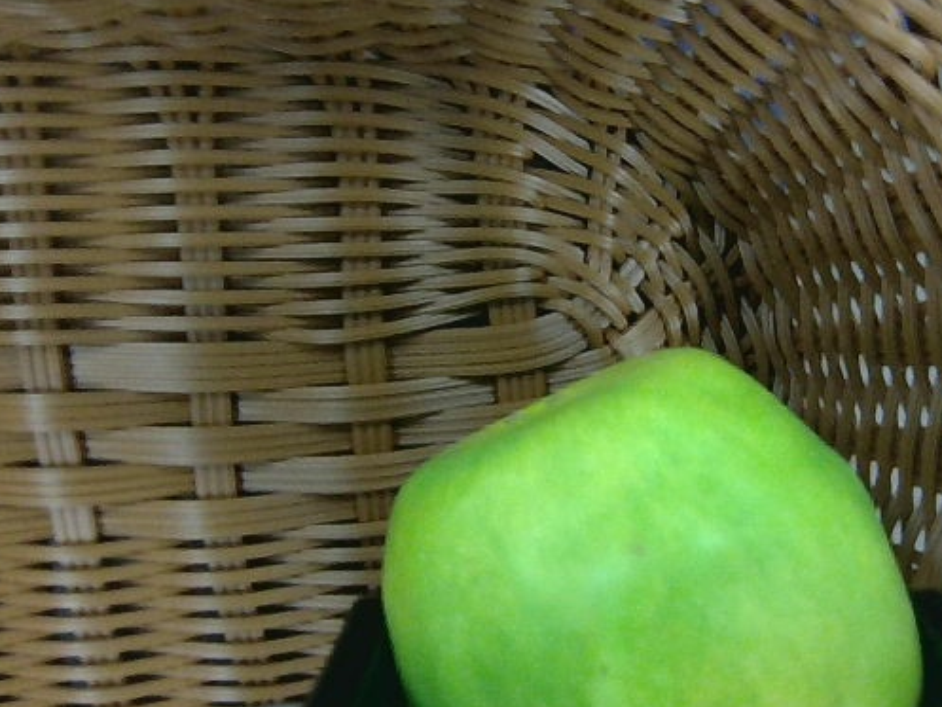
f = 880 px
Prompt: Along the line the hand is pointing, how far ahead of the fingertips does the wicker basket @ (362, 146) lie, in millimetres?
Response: 41 mm

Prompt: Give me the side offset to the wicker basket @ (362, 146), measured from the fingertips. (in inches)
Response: 2 in left

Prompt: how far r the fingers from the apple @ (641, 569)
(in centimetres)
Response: 4 cm

